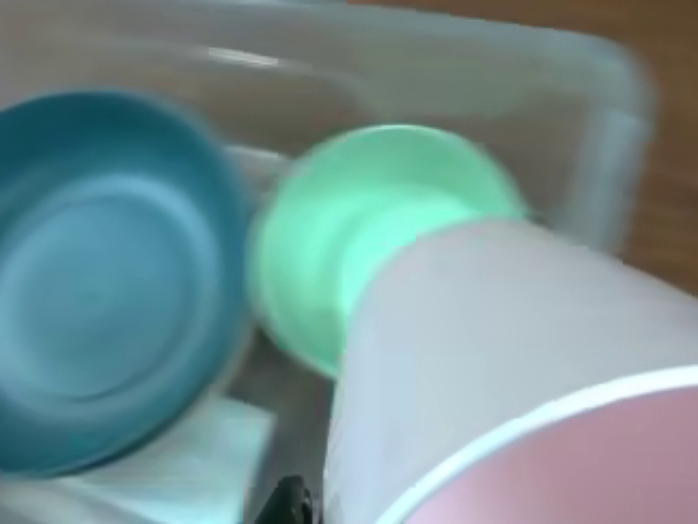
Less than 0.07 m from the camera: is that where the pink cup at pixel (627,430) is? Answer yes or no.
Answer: No
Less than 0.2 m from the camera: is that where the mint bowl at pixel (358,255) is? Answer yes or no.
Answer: No
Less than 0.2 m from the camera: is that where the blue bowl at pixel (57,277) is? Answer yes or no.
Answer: No
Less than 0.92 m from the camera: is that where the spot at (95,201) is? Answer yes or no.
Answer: Yes
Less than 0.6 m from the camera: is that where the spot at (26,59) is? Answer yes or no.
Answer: Yes
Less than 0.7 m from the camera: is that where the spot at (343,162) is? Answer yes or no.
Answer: Yes
